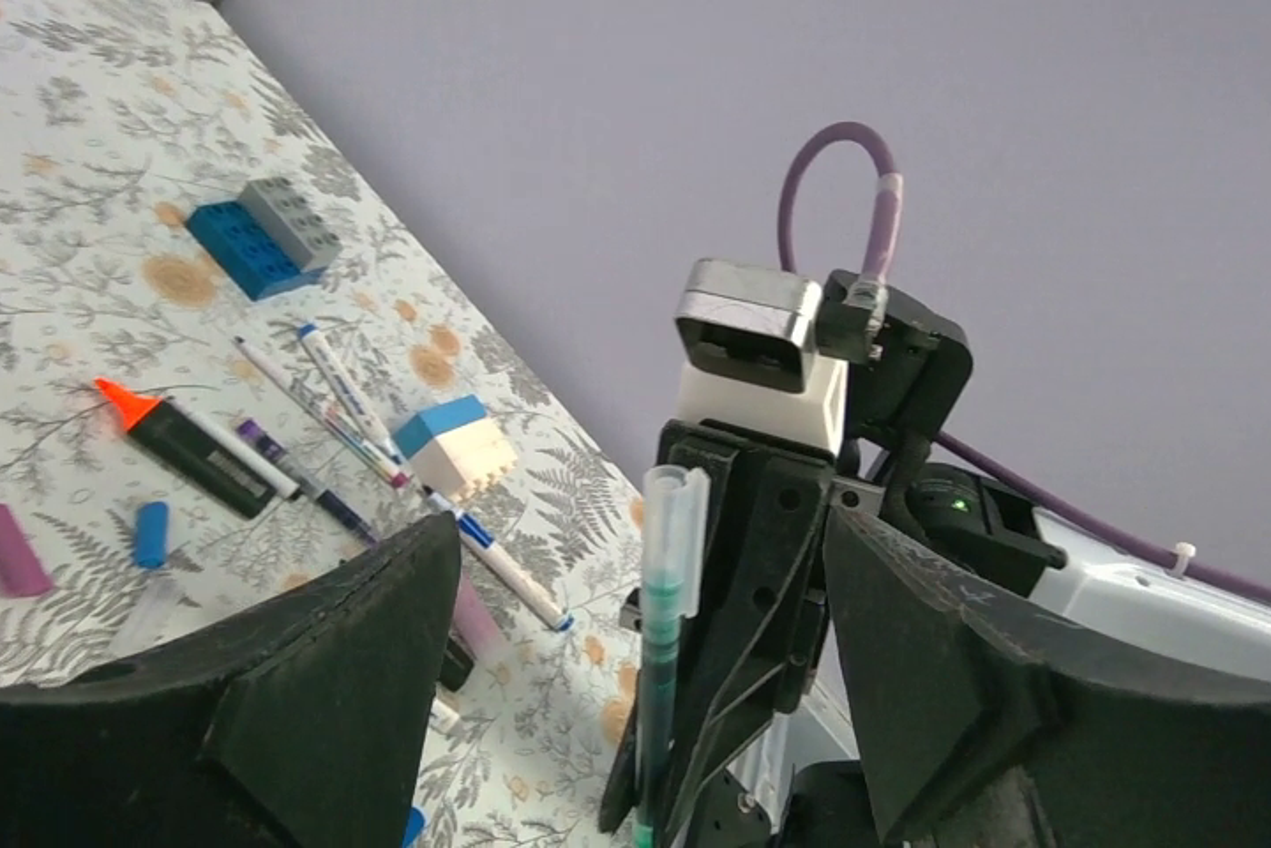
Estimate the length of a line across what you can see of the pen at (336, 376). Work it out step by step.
True size ≈ 11.1 cm
Endpoints: (301, 326), (397, 462)
Apparent size = √((397 - 301)² + (462 - 326)²) = 166 px
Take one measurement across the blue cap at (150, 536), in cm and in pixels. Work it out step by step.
True size ≈ 3.2 cm
Endpoints: (148, 568), (153, 503)
Apparent size = √((153 - 148)² + (568 - 503)²) = 65 px
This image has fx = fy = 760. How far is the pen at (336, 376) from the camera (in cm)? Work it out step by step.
Depth = focal length · true size / apparent size = 760 · 11.1 / 166 = 50.8 cm
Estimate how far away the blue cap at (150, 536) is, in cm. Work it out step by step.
Depth = focal length · true size / apparent size = 760 · 3.2 / 65 = 37.4 cm
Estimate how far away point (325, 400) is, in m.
0.49
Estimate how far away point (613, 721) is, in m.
0.53
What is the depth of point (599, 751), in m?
0.50
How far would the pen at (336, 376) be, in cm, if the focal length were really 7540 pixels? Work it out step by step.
Depth = focal length · true size / apparent size = 7540 · 11.1 / 166 = 504.2 cm
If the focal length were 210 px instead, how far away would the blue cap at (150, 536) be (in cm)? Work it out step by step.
Depth = focal length · true size / apparent size = 210 · 3.2 / 65 = 10.3 cm
